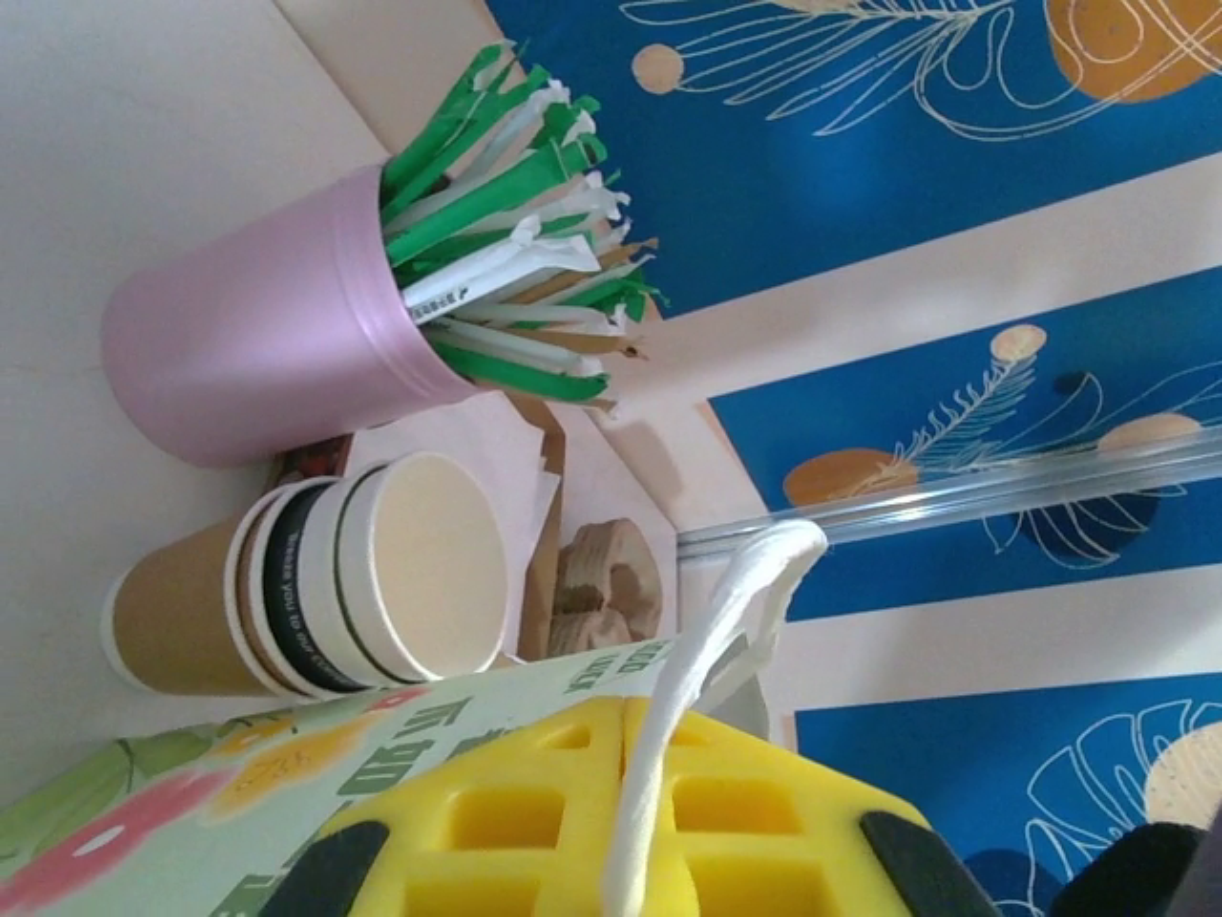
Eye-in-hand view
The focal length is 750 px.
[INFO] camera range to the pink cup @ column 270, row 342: 30.4 centimeters
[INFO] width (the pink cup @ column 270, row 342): 9.5 centimeters
